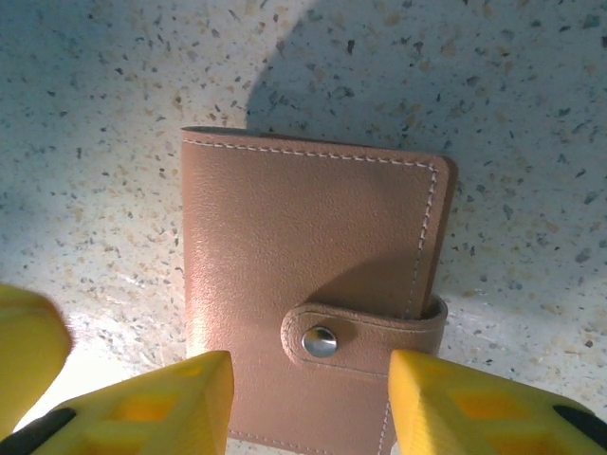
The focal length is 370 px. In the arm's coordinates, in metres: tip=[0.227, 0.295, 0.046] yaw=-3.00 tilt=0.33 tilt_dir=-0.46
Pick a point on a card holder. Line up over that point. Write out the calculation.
Card holder: at (313, 237)
Going straight down, the gripper lands at: (319, 348)
Offset right in the image ≈ -0.002 m
Offset up in the image ≈ 0.031 m
Image right, in the arm's axes = (cos(yaw), sin(yaw)) = (cos(-3.00), sin(-3.00)) = (-0.990, -0.141)
Image up, in the arm's axes = (-sin(yaw), cos(yaw)) = (0.141, -0.990)
Move = offset right × image right + offset up × image up = -0.002 × (-0.990, -0.141) + 0.031 × (0.141, -0.990) = (0.006, -0.030) m
New position = tip + move = (0.227, 0.295) + (0.006, -0.030) = (0.233, 0.265) m
Distance to move = √(0.006² + (-0.030)²) = 0.031 m
Already lined up (within 0.02 m)? 0.031 ≥ 0.02, so no
